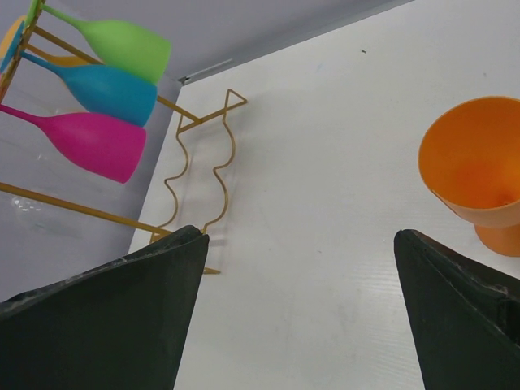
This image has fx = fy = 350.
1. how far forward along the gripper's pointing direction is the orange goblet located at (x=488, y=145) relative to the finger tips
approximately 12.5cm
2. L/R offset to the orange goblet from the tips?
right 14.8cm
